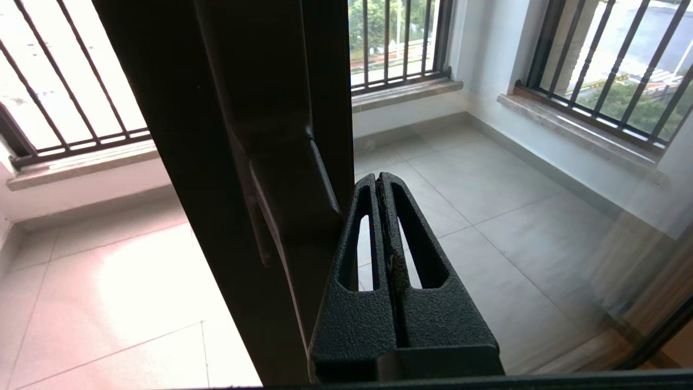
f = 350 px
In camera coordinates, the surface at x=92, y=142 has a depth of 148.2 cm.
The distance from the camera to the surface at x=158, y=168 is 153.0 cm.
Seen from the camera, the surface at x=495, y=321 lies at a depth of 110.3 cm.
